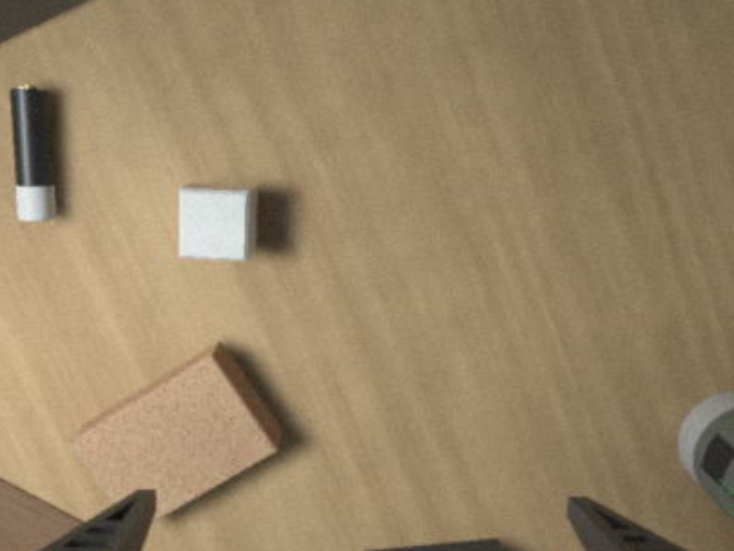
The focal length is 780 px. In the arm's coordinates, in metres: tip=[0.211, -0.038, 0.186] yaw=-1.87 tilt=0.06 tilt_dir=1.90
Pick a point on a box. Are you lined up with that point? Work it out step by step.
Box: pixel (180, 434)
Going straight down, the gripper lands at: (359, 321)
Gap right in the image ≈ -0.070 m
Gap up in the image ≈ -0.042 m
Image right, in the arm's axes = (cos(yaw), sin(yaw)) = (cos(-1.87), sin(-1.87)) = (-0.295, -0.956)
Image up, in the arm's axes = (-sin(yaw), cos(yaw)) = (0.956, -0.295)
Move = gap right * image right + gap up * image up = -0.070 * (-0.295, -0.956) + (-0.042) * (0.956, -0.295) = (-0.020, 0.079) m
New position = tip + move = (0.211, -0.038) + (-0.020, 0.079) = (0.191, 0.041) m
Distance to move = sqrt((-0.020)^2 + 0.079^2) = 0.081 m
Lined up (within 0.02 m)? 0.081 >= 0.02, so no
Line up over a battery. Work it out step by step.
Battery: pixel (33, 153)
Going straight down, the gripper lands at: (359, 321)
Gap right in the image ≈ -0.125 m
Gap up in the image ≈ 0.066 m
Image right, in the arm's axes = (cos(yaw), sin(yaw)) = (cos(-1.87), sin(-1.87)) = (-0.295, -0.956)
Image up, in the arm's axes = (-sin(yaw), cos(yaw)) = (0.956, -0.295)
Move = gap right * image right + gap up * image up = -0.125 * (-0.295, -0.956) + 0.066 * (0.956, -0.295) = (0.100, 0.100) m
New position = tip + move = (0.211, -0.038) + (0.100, 0.100) = (0.311, 0.062) m
Distance to move = sqrt(0.100^2 + 0.100^2) = 0.141 m
Lined up before moving (within 0.02 m)? 0.141 >= 0.02, so no
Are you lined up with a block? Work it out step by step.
Block: pixel (218, 222)
Going straight down, the gripper lands at: (359, 321)
Gap right in the image ≈ -0.052 m
Gap up in the image ≈ 0.044 m
Image right, in the arm's axes = (cos(yaw), sin(yaw)) = (cos(-1.87), sin(-1.87)) = (-0.295, -0.956)
Image up, in the arm's axes = (-sin(yaw), cos(yaw)) = (0.956, -0.295)
Move = gap right * image right + gap up * image up = -0.052 * (-0.295, -0.956) + 0.044 * (0.956, -0.295) = (0.057, 0.037) m
New position = tip + move = (0.211, -0.038) + (0.057, 0.037) = (0.268, -0.001) m
Distance to move = sqrt(0.057^2 + 0.037^2) = 0.068 m
Lined up (within 0.02 m)? 0.068 >= 0.02, so no
